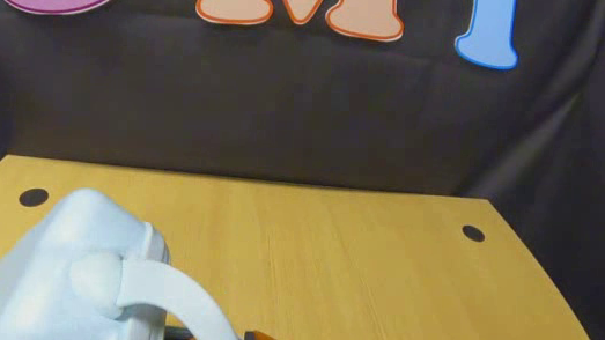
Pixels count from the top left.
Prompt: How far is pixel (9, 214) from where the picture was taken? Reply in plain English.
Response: The distance from the camera to pixel (9, 214) is 44.7 cm.

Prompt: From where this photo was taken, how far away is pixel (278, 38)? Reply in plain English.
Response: In camera coordinates, pixel (278, 38) has a depth of 54.4 cm.

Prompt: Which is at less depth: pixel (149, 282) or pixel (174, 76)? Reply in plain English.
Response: Of pixel (149, 282) and pixel (174, 76), the camera is closer to pixel (149, 282).

